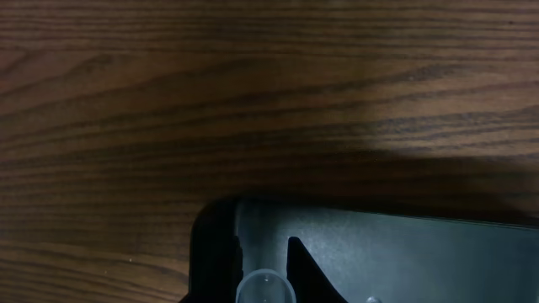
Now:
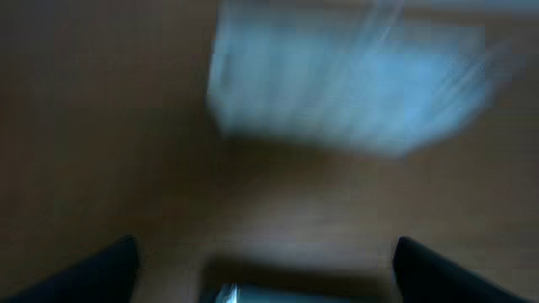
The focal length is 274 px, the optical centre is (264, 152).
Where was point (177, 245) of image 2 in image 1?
[170, 142]
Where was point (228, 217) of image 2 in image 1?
[245, 95]
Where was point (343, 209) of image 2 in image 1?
[447, 71]
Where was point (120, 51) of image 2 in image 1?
out of view
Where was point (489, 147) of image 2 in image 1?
out of view
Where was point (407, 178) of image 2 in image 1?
out of view
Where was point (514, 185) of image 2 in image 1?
out of view
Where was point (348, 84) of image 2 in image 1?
out of view
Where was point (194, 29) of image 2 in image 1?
out of view
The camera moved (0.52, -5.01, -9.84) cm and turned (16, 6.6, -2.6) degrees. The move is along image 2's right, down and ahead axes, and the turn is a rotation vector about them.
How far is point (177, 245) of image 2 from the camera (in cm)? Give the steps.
In image 1: (170, 142)
Lens distortion: small
Corrected for the turn = (170, 142) rotated by (-16, -6.6, 2.6) degrees = (128, 216)
Disparity in x = 128 - 177 = -49 px
Pixels from centre = 128 - 264 = -136 px
Depth = (focal length × move right - pixels from centre × move ahead) / disparity = (274 × 0.52 - (-136) × (-9.84)) / (-49) = (142.48 - 1338.24) / (-49) = -1195.76 / (-49) = 24.4 cm
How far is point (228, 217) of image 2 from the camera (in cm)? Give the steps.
In image 1: (245, 95)
Lens distortion: small
Corrected for the turn = (245, 95) rotated by (-16, -6.6, 2.6) degrees = (214, 171)
Disparity in y = 171 - 217 = -46 px
Pixels from centre = 171 - 152 = 19 px
Depth = (focal length × move down - pixels from centre × move ahead) / disparity = (274 × (-5.01) - 19 × (-9.84)) / (-46) = (-1372.74 - (-186.96)) / (-46) = -1185.78 / (-46) = 25.8 cm
